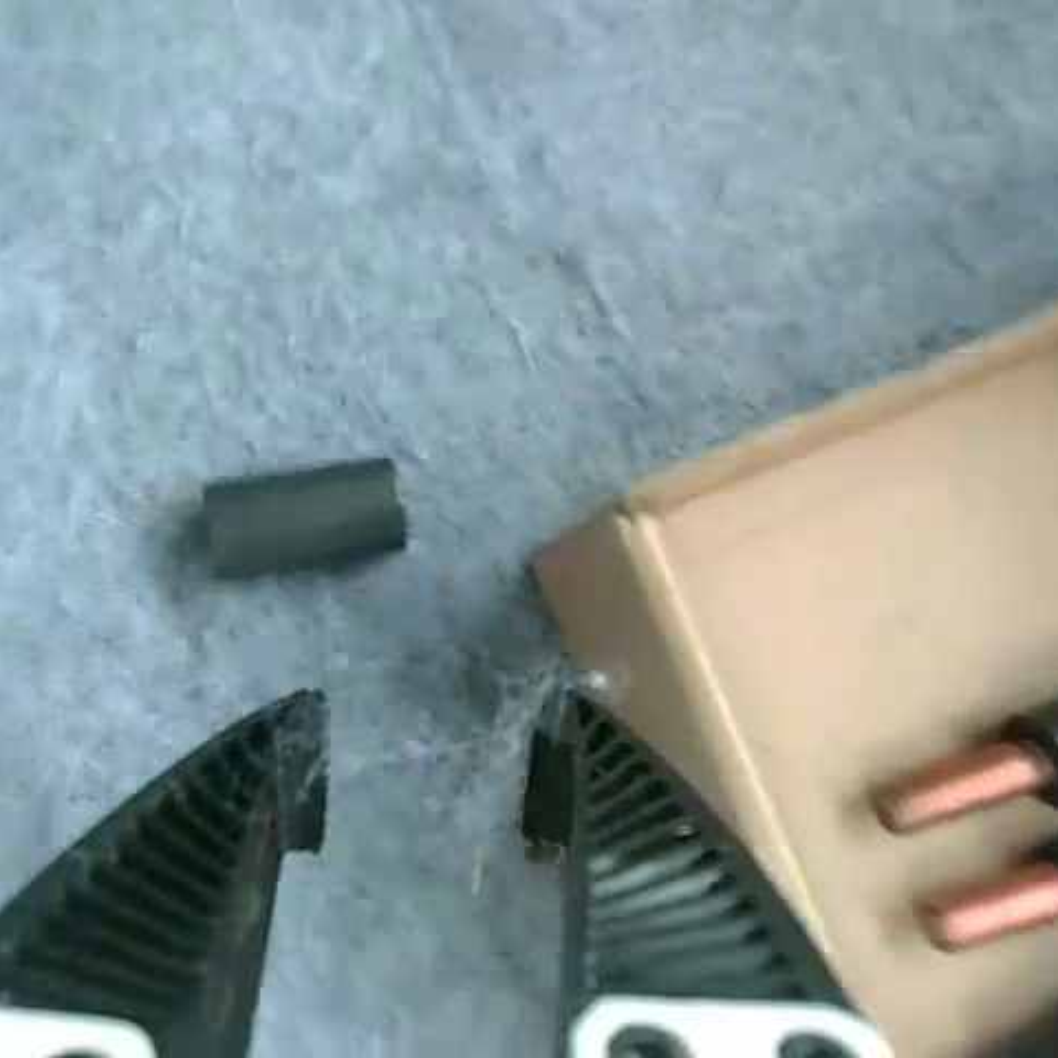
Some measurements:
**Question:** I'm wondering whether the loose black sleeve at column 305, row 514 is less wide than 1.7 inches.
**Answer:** yes

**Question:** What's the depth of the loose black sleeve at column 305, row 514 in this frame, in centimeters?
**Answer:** ~16.9 centimeters

